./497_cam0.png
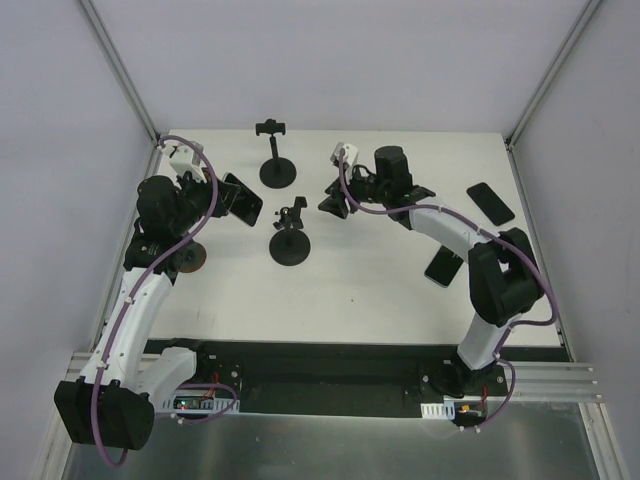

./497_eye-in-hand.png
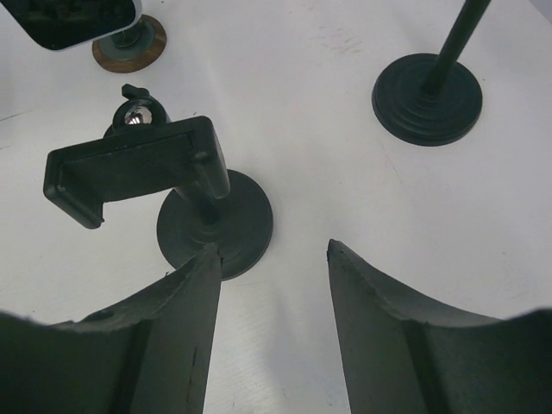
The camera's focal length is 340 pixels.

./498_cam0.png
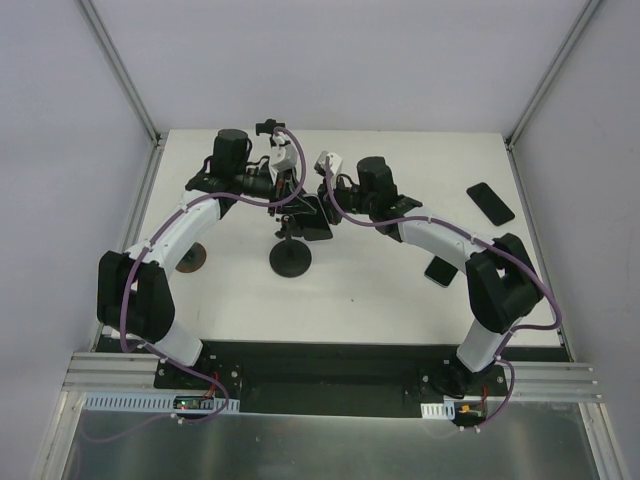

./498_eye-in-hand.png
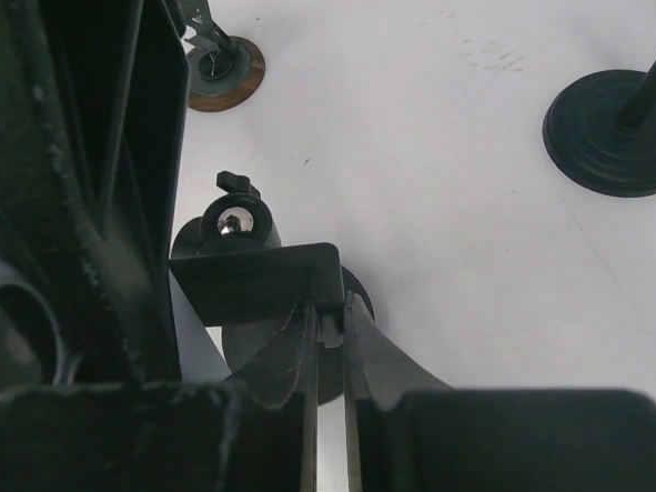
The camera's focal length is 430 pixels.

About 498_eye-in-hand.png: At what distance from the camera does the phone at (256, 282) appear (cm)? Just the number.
13.7

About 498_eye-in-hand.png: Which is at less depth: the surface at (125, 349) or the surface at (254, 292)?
surface at (125, 349)

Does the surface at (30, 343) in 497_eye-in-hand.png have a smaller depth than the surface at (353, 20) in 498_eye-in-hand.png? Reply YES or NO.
YES

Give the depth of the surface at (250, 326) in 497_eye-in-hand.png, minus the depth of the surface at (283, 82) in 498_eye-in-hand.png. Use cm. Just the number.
-12.7

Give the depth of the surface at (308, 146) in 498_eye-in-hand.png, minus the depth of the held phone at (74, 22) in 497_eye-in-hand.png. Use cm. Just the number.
21.1

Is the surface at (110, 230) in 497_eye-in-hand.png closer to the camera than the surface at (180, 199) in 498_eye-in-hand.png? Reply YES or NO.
YES

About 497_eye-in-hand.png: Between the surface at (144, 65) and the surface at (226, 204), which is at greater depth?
surface at (144, 65)

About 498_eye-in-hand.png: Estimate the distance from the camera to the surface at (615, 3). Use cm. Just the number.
39.4

